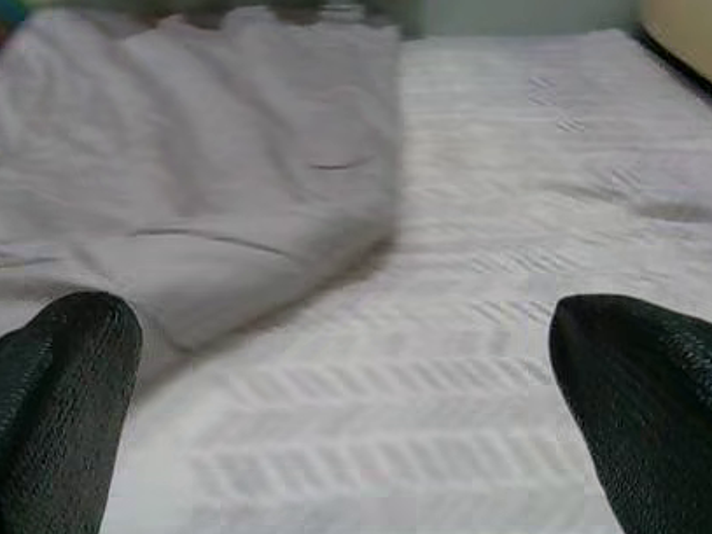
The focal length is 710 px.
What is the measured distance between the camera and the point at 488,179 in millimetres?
773

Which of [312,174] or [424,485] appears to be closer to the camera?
[424,485]

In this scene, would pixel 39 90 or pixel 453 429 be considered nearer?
pixel 453 429

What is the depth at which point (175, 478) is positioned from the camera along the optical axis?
43.7 cm

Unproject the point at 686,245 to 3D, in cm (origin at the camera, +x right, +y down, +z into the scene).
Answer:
(29.9, -1.9, 66.6)

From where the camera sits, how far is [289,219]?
22.59 inches

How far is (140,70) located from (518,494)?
0.76 m

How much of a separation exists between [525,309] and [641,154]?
1.126 ft

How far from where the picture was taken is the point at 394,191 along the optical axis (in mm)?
711

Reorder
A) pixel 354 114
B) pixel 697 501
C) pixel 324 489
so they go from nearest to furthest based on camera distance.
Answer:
1. pixel 697 501
2. pixel 324 489
3. pixel 354 114

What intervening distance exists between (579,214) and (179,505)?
0.47m

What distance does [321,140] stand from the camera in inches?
31.44

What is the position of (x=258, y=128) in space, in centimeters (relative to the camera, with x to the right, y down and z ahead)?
(-11.4, -16.0, 81.7)

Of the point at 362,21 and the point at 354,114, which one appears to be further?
the point at 362,21

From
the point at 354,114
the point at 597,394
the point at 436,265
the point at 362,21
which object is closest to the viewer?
the point at 597,394

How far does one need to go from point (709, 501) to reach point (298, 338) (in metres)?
0.48

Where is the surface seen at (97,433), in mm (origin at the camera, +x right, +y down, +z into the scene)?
(-31, 20, 82)

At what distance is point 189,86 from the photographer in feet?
2.98

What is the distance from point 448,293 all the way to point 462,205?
157 mm

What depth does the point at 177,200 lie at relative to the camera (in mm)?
682

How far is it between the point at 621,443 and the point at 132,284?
431 mm

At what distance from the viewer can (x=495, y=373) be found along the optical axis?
51.6cm

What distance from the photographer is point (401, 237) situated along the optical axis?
67.1 centimetres
